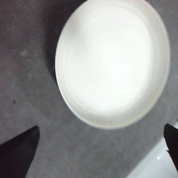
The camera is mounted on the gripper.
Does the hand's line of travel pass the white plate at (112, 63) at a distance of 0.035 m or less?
Yes.
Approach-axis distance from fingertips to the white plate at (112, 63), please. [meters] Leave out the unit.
0.172
